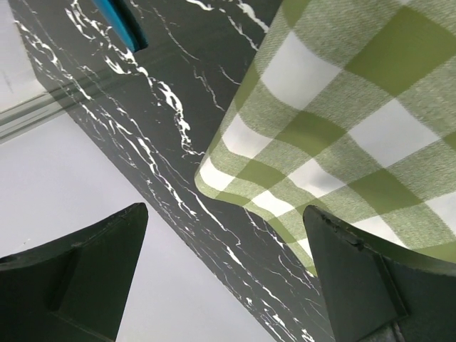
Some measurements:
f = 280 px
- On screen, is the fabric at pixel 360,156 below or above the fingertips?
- Above.
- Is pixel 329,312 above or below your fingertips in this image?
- Below.
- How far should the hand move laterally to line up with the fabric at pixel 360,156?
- Right: 6.2 centimetres.
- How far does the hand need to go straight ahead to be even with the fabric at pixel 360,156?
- 0.7 centimetres.
